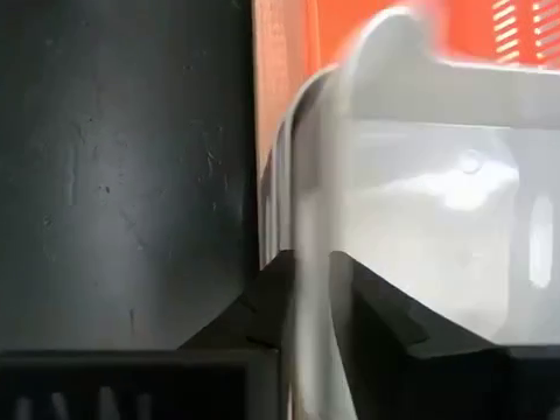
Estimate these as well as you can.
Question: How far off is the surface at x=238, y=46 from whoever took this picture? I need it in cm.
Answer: 26.6 centimeters

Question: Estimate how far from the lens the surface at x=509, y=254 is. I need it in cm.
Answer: 19.8 centimeters

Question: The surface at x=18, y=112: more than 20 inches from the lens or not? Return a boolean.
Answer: False

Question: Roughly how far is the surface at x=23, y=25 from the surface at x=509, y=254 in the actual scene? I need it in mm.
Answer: 318 millimeters

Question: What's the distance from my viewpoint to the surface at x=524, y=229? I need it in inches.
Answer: 7.8 inches

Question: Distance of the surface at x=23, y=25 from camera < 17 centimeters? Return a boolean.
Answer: False

